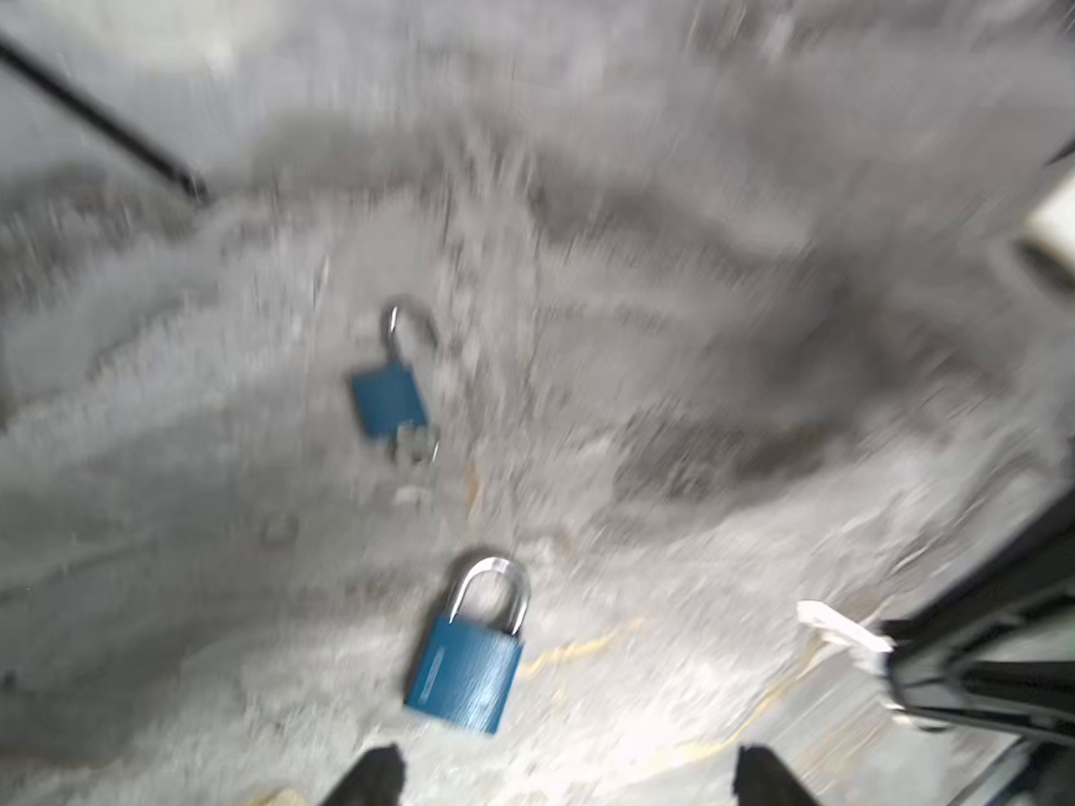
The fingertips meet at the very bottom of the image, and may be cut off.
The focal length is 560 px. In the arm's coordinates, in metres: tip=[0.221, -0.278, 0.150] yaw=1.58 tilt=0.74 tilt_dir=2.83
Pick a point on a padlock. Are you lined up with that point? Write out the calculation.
Padlock: pixel (473, 656)
Spot straight below the gripper: (475, 688)
Gap right in the picture ≈ -0.001 m
Gap up in the picture ≈ 0.011 m
Picture right, in the arm's axes = (cos(yaw), sin(yaw)) = (cos(1.58), sin(1.58)) = (-0.009, 1.000)
Picture up, in the arm's axes = (-sin(yaw), cos(yaw)) = (-1.000, -0.009)
Move = gap right × picture right + gap up × picture up = -0.001 × (-0.009, 1.000) + 0.011 × (-1.000, -0.009) = (-0.011, -0.001) m
Goal = tip + move = (0.221, -0.278) + (-0.011, -0.001) = (0.210, -0.279) m
Distance to move = √((-0.011)² + (-0.001)²) = 0.011 m
Lined up (within 0.02 m)? 0.011 < 0.02, so yes
